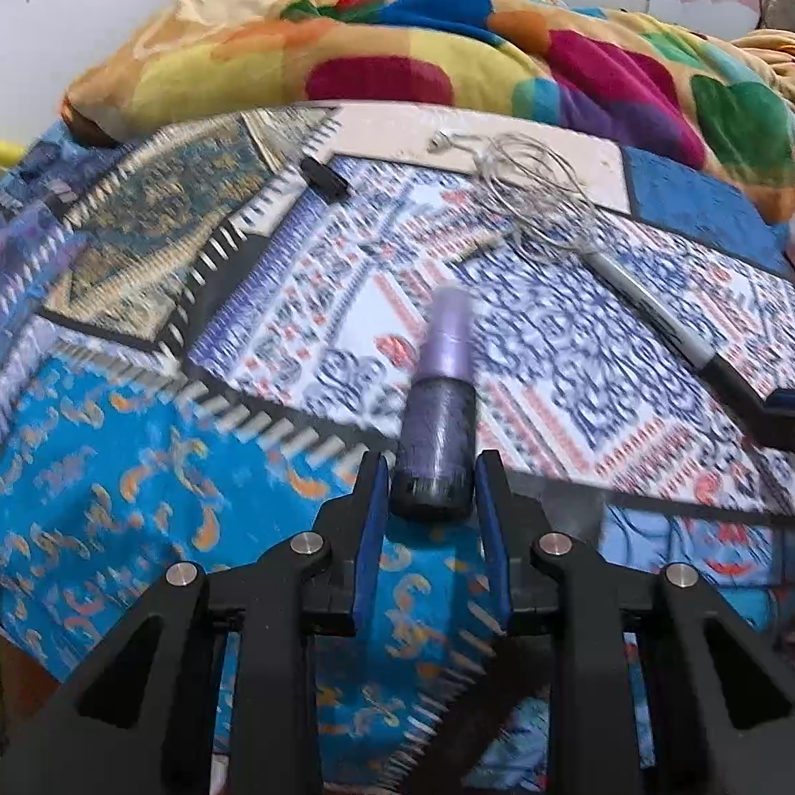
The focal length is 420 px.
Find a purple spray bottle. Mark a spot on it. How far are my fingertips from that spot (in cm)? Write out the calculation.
Where the fingertips would meet: at (433, 468), depth ≈ 13.1 cm
Purple spray bottle: at (434, 466), depth ≈ 12.0 cm
Forward = object depth - fingertip depth = 12.0 - 13.1 = -1.1 cm
Right of the fingertips ≈ 0.0 cm
Down from the fingertips ≈ -0.4 cm
Total distance = √(forward² + right² + down²) = √((-1.1)² + 0.0² + (-0.4)²) = 1.2 cm
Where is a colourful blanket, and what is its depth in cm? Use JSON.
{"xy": [260, 55], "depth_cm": 30.1}
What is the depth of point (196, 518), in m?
0.125
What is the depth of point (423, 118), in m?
0.276
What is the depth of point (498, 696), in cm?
10.5
